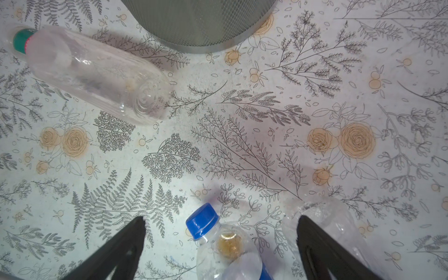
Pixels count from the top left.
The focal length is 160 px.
The blue-capped bottle at pixel (227, 259): how far in front of the fingers, along the direction the hand points? Reply in plain English. -> 1.9 cm more.
Quick one: in the hand's frame, is the blue-capped bottle at pixel (227, 259) up or down from the tool line, and how far? Reply in plain English. -> Approximately 6.8 cm down.
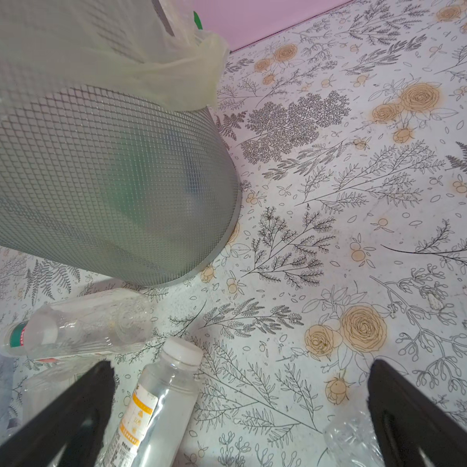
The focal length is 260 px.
The white-capped bottle at pixel (148, 436): how far in front of the fingers, along the direction the hand points? Reply in plain English. -> 6.2 cm more.
Quick one: in the hand's frame, is the white-capped bottle at pixel (148, 436) up or down from the tool line, and how far? Reply in plain English. -> Approximately 15.8 cm down.
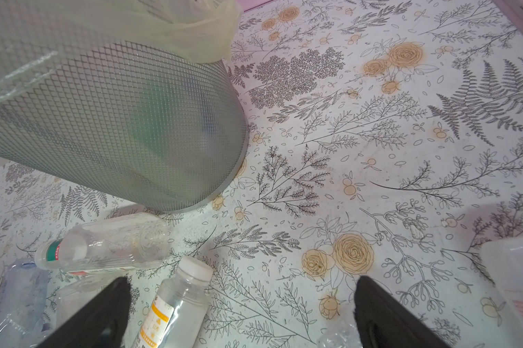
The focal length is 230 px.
The white-capped bottle at pixel (167, 335): how far in front of the fingers, along the direction the hand points? Reply in plain English. -> 6.9 cm more.
Quick one: in the hand's frame, is the white-capped bottle at pixel (167, 335) up or down from the tool line, and how far? Reply in plain English. -> Approximately 15.8 cm down.
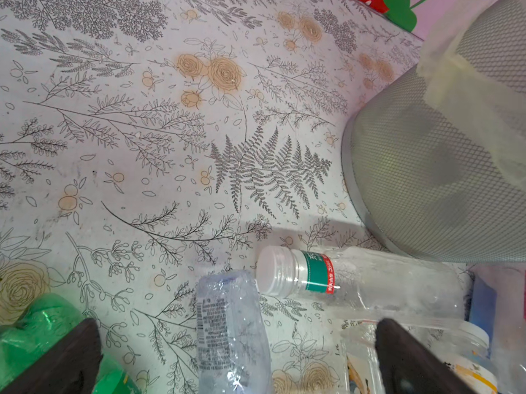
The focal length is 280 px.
The green bottle at pixel (13, 346): how far in front of the fingers, along the direction the hand points? Reply in plain English. -> 3.3 cm more.
Quick one: in the hand's frame, is the green bottle at pixel (13, 346) up or down from the tool line, and how far? Reply in plain English. -> Approximately 6.0 cm down.
